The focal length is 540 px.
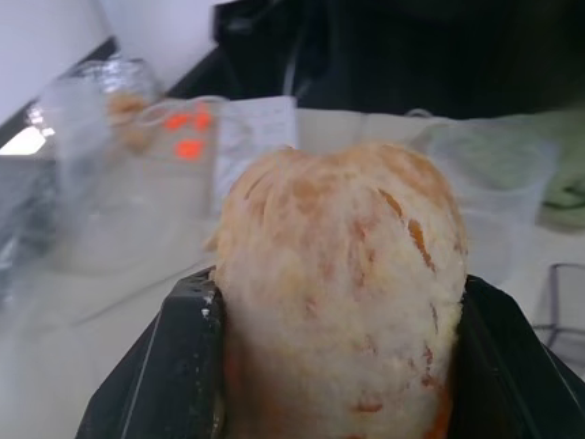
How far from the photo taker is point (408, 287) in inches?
2.66

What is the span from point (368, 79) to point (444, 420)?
0.789 metres

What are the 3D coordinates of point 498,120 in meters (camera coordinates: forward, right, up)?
(0.580, 0.219, 0.106)

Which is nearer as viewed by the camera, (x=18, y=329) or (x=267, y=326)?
(x=267, y=326)

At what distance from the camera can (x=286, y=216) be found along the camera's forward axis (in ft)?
0.233

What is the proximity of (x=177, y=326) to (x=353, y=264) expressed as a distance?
0.024 metres

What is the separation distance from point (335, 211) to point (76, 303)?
42.6 centimetres

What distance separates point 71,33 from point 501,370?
92.3cm

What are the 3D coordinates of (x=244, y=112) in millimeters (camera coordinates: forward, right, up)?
(607, -55, 121)

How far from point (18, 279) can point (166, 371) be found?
1.491 feet

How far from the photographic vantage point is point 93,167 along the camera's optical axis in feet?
1.535

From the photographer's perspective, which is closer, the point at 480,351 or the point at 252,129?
the point at 480,351

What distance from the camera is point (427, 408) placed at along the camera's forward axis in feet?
0.232

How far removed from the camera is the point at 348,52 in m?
0.808

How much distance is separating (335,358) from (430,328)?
1.3 cm

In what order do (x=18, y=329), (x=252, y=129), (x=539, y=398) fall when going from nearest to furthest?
(x=539, y=398), (x=18, y=329), (x=252, y=129)

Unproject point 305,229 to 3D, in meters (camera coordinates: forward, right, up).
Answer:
(0.069, 0.002, -0.001)

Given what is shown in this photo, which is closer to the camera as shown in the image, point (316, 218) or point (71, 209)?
point (316, 218)

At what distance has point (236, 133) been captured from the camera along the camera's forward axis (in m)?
0.571

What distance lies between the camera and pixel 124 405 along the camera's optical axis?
6.0 cm

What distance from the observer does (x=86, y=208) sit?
1.565 feet

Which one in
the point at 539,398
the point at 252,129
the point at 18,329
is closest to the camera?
the point at 539,398

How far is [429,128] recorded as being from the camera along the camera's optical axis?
0.597 m
